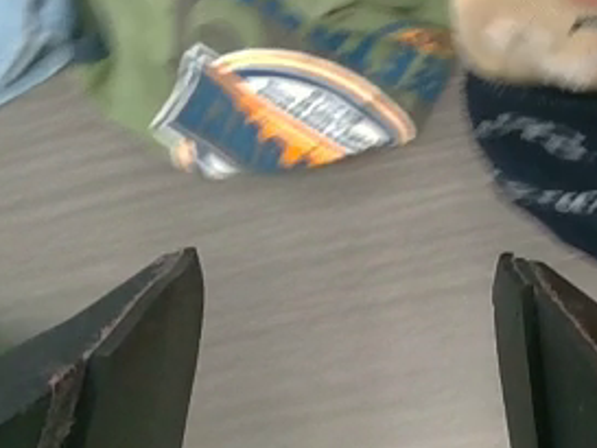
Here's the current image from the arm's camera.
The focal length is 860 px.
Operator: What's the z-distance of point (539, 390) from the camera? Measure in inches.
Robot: 4.9 in.
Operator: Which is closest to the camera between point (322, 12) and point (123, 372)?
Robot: Point (123, 372).
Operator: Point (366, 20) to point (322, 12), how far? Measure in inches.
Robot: 1.0 in.
